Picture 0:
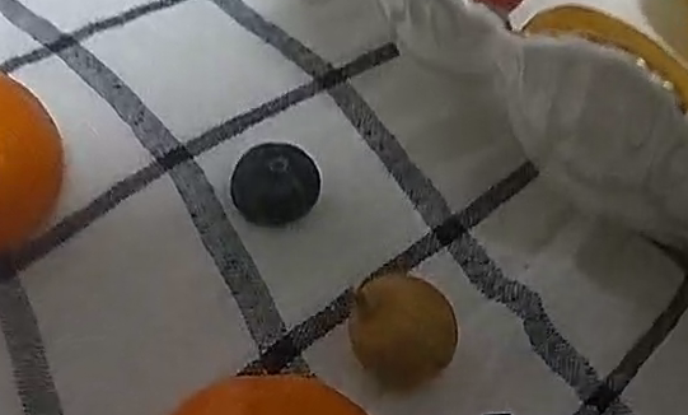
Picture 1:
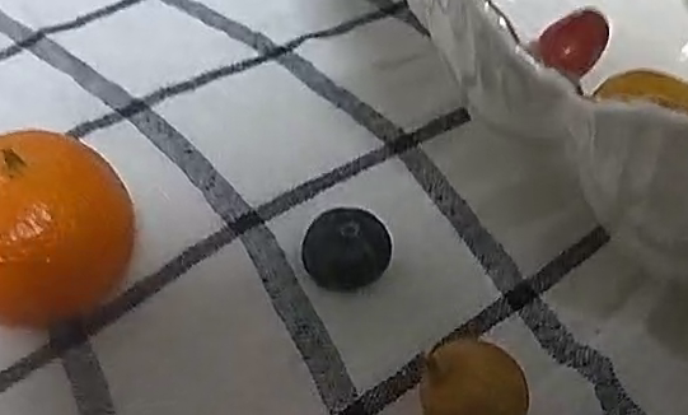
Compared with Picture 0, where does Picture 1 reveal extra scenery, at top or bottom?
top

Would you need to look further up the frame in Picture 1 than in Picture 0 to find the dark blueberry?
no

